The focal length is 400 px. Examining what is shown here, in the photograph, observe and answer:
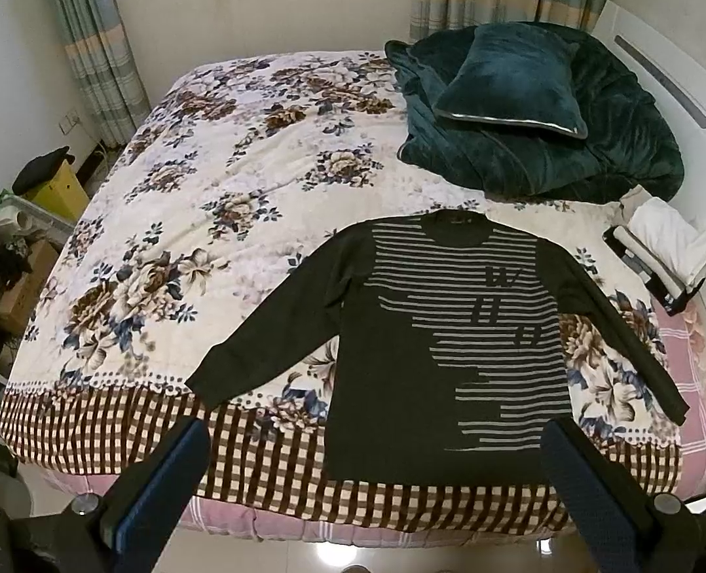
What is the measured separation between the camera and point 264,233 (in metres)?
0.900

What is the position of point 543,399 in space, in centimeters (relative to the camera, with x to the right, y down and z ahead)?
(34.0, 20.3, 64.2)

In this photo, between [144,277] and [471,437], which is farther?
[144,277]

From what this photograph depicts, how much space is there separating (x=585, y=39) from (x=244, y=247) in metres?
1.353

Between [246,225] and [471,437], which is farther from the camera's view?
[246,225]

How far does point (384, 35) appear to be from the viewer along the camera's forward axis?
5.094 feet

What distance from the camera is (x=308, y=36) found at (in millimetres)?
1567

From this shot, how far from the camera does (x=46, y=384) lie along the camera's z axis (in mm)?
687

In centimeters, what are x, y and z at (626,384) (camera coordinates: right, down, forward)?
(53.6, 19.1, 64.2)

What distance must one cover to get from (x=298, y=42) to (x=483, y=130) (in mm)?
1152

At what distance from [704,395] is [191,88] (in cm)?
193.9

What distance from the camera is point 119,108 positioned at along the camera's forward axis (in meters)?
1.675

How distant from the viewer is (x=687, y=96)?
0.784 meters

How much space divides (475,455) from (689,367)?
576mm

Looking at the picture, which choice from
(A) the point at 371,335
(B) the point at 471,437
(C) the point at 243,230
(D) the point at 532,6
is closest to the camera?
(B) the point at 471,437

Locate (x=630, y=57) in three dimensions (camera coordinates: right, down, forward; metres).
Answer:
(0.997, -0.854, 1.032)

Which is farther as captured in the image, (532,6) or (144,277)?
(532,6)

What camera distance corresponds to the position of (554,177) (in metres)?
0.860

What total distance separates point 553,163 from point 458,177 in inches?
9.71

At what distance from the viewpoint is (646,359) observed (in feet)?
2.166

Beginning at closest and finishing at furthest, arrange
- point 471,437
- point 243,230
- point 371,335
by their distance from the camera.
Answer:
point 471,437
point 371,335
point 243,230

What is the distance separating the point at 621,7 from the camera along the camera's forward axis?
1.037m

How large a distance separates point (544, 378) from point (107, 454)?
83.5cm
